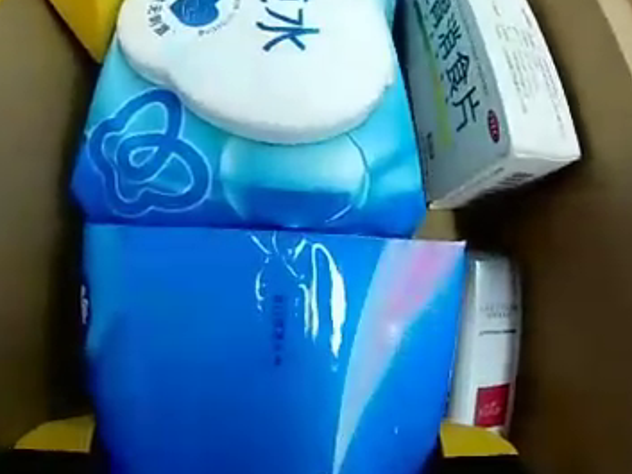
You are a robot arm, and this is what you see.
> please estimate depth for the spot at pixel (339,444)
7.6 centimetres
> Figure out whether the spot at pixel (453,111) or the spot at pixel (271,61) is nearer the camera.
The spot at pixel (271,61)
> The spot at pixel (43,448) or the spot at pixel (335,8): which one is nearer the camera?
The spot at pixel (43,448)
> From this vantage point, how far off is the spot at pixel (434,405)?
8.6 centimetres
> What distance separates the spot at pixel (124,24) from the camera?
8.0 centimetres
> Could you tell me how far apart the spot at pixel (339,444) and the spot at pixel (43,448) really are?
7.1 centimetres
